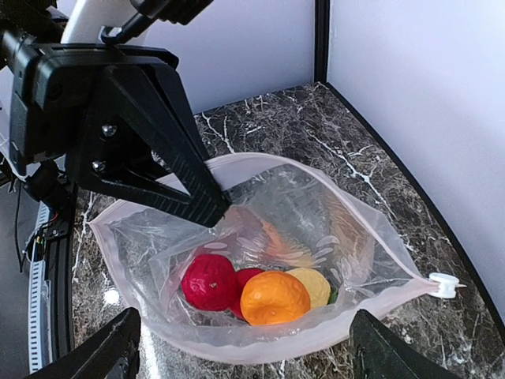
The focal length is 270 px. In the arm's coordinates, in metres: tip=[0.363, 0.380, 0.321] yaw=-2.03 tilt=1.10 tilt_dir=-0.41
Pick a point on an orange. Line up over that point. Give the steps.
Orange: at (276, 298)
Spot straight below the gripper: (267, 357)
Gap right in the image ≈ 0.015 m
Gap up in the image ≈ 0.058 m
Image right, in the arm's axes = (cos(yaw), sin(yaw)) = (cos(-2.03), sin(-2.03)) = (-0.443, -0.896)
Image up, in the arm's axes = (-sin(yaw), cos(yaw)) = (0.896, -0.443)
Move = gap right × image right + gap up × image up = 0.015 × (-0.443, -0.896) + 0.058 × (0.896, -0.443) = (0.045, -0.039) m
Goal = tip + move = (0.363, 0.380) + (0.045, -0.039) = (0.408, 0.341) m
Distance to move = √(0.045² + (-0.039)²) = 0.060 m
Lined up before moving (within 0.02 m)? 0.060 ≥ 0.02, so no
